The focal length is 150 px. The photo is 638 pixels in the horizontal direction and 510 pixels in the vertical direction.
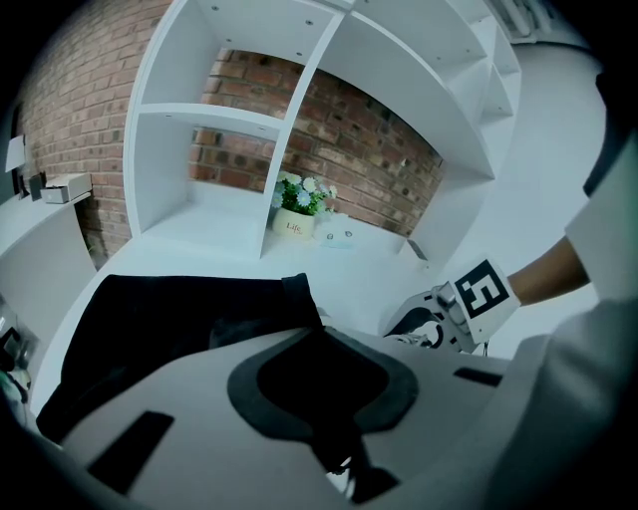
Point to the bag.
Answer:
(169, 319)

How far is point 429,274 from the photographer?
23.76 inches

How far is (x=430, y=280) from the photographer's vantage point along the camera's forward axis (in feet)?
1.93

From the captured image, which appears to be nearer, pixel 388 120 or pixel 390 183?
pixel 388 120

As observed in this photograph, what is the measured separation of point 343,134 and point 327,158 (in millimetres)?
106

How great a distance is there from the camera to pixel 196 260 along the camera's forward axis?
9.27 inches

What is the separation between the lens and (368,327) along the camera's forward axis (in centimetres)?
26.3

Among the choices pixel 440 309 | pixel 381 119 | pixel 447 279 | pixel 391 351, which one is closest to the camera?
pixel 391 351

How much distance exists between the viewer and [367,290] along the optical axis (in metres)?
0.36

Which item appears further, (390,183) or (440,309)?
(390,183)

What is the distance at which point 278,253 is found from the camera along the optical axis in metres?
0.35

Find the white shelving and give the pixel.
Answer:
(299, 101)

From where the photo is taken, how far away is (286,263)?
0.34 m

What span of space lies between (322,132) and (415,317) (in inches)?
23.20

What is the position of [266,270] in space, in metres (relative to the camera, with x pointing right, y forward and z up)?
(-0.106, 0.294, -0.034)

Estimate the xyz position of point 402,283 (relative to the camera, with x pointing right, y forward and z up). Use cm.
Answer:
(27.9, 46.3, -10.0)

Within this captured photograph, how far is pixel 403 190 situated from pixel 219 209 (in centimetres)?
76.6

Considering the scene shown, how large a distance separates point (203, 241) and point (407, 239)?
2.499 ft

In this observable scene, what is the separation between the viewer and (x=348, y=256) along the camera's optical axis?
0.47 metres
